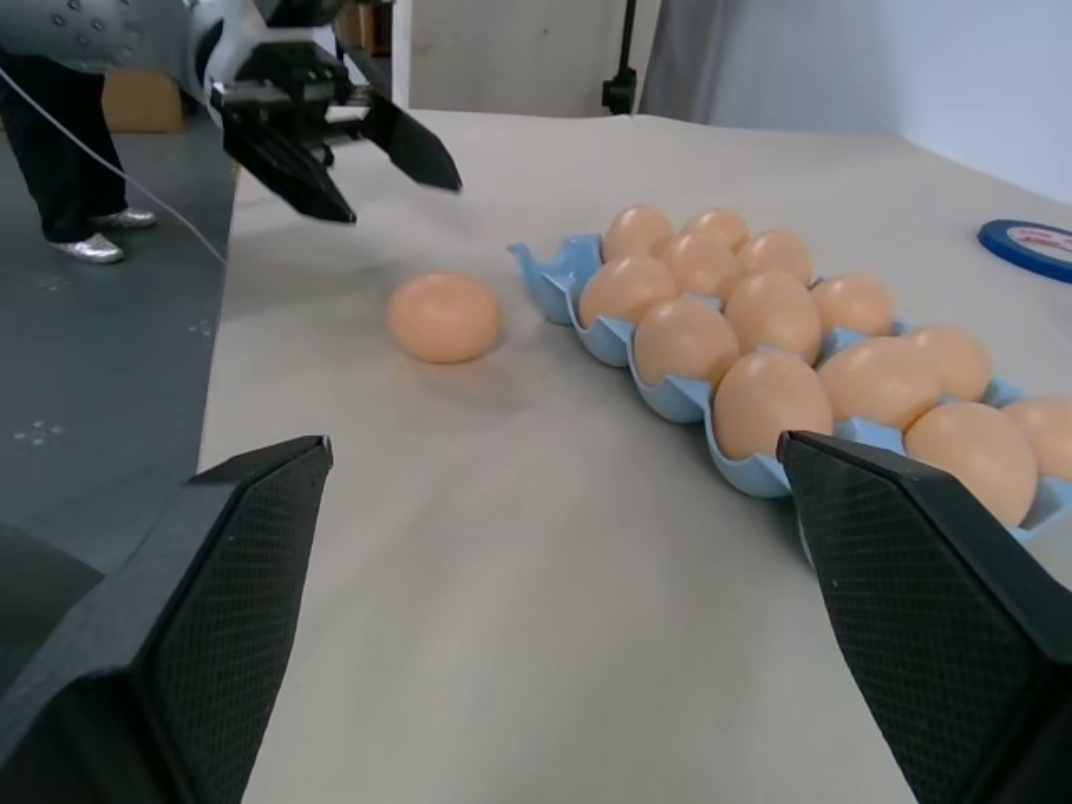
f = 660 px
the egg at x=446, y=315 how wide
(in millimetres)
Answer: About 51 millimetres across.
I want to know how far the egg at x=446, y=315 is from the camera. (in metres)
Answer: The camera is 0.281 metres from the egg at x=446, y=315.
